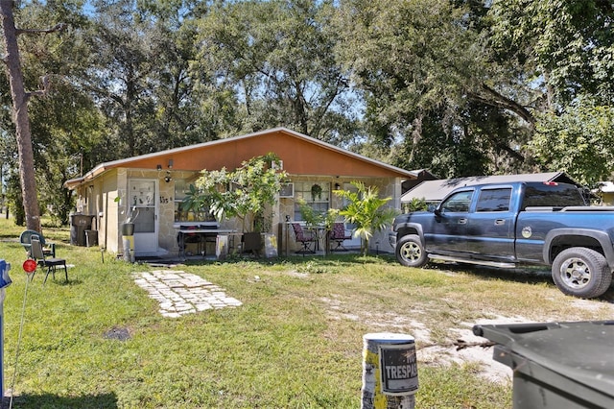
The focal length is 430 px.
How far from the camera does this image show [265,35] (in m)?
22.9

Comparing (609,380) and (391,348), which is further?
(391,348)

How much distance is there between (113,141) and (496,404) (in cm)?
2463

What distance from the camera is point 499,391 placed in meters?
3.55

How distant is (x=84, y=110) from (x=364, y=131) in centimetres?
1450

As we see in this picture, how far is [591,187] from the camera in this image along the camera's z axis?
14977 mm

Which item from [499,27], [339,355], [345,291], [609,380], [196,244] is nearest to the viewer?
[609,380]

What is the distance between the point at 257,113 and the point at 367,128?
619 centimetres

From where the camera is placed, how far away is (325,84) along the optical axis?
23656mm

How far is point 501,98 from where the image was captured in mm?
20719

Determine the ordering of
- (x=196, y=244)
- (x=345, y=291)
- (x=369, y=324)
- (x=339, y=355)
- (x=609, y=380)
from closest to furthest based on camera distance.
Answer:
(x=609, y=380), (x=339, y=355), (x=369, y=324), (x=345, y=291), (x=196, y=244)

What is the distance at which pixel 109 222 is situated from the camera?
42.6 ft

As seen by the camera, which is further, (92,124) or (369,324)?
(92,124)

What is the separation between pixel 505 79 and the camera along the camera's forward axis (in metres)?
20.0

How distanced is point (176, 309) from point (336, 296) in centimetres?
256

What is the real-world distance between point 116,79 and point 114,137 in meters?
3.18

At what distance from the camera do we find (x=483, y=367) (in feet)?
13.4

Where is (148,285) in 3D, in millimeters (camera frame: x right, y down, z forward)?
(-2847, 1454, 7758)

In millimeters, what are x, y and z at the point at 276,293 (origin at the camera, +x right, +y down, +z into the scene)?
(-502, 1475, 7191)

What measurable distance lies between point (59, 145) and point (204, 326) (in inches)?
980

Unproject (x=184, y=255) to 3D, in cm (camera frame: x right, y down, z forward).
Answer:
(-337, 141, 1191)

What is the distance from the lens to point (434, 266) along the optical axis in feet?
35.1

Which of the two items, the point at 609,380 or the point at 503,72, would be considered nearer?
the point at 609,380
